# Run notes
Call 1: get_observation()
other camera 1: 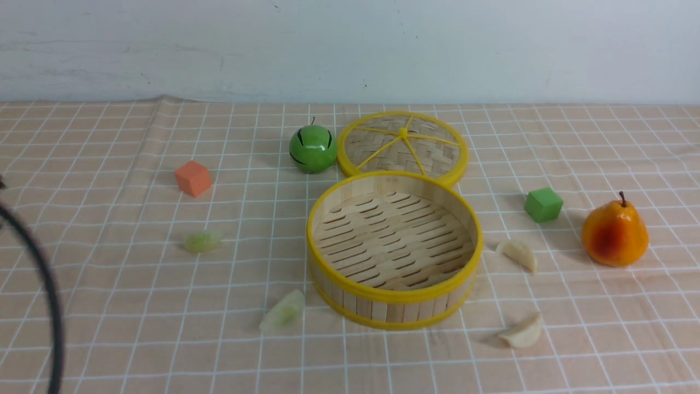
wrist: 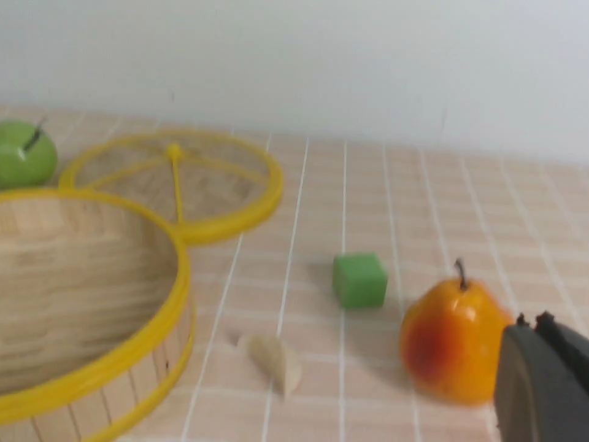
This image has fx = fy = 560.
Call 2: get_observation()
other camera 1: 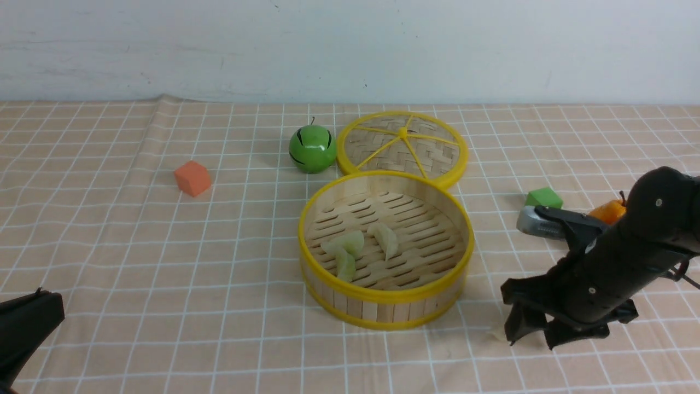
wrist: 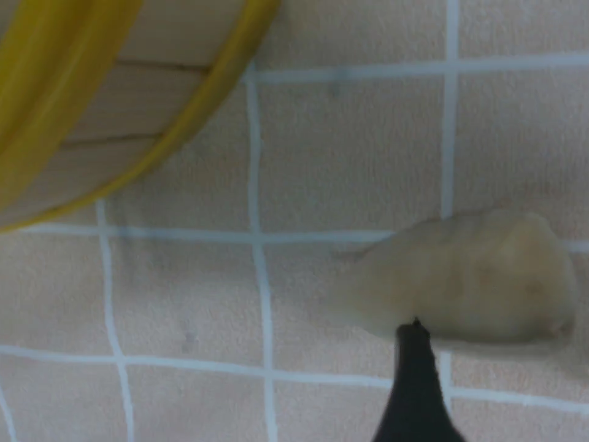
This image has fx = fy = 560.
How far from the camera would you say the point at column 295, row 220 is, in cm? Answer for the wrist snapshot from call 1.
54 cm
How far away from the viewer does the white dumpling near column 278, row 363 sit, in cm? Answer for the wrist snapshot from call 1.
38 cm
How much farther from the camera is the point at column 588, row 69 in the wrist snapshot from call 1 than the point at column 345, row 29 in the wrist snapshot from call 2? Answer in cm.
49 cm
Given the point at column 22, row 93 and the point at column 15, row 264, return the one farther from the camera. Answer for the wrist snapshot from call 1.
The point at column 22, row 93
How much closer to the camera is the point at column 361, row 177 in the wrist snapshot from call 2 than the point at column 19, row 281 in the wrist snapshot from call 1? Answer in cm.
28 cm
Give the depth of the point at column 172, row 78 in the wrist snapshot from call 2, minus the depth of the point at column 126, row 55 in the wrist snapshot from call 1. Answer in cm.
-57 cm
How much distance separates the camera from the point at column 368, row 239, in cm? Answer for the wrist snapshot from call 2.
14 cm
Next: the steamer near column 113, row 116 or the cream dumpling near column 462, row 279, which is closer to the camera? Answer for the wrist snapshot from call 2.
The steamer
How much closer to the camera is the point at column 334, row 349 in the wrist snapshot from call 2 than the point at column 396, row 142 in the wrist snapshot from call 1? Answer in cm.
55 cm
